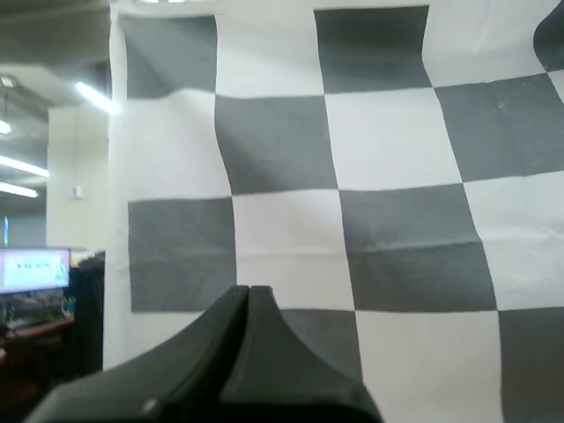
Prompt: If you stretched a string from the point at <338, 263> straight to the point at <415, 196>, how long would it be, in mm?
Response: It's about 124 millimetres.

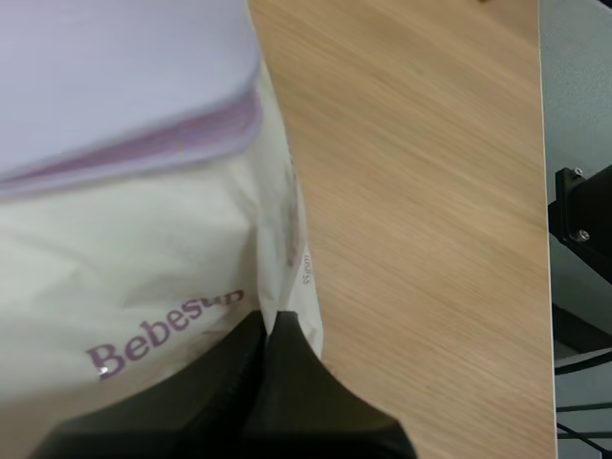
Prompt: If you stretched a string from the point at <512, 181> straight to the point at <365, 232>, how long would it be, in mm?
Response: It's about 143 millimetres.

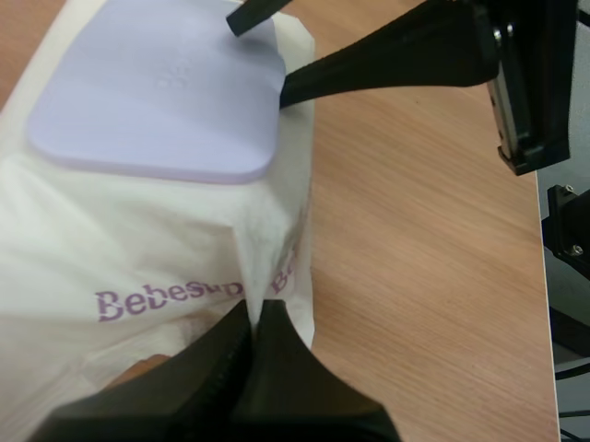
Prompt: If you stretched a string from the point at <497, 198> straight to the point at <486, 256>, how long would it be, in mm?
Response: It's about 63 millimetres.

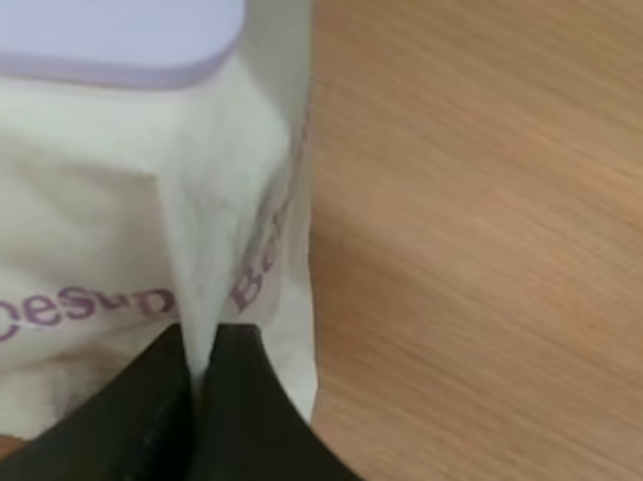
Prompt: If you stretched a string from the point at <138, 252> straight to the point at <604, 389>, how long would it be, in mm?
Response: It's about 143 millimetres.

